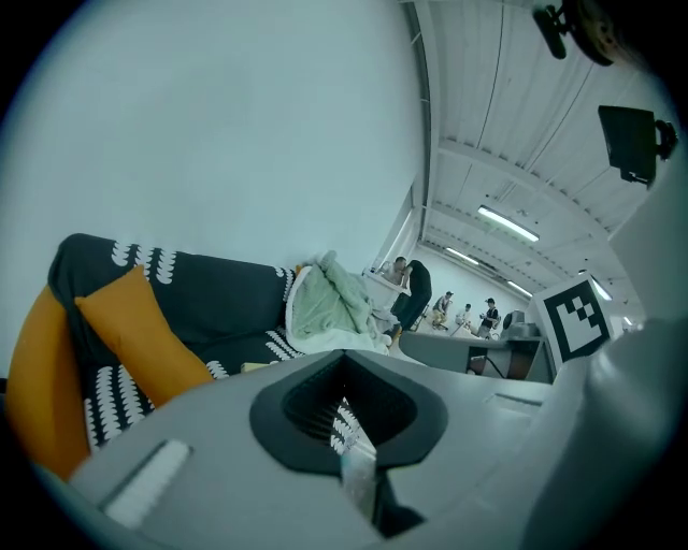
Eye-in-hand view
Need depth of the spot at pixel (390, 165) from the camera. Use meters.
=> Close to 1.323 meters.
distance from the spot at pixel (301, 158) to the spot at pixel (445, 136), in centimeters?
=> About 245.4 centimeters.
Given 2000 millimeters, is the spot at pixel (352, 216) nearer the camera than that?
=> Yep
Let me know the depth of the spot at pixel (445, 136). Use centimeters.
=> It's roughly 170.9 centimeters from the lens.
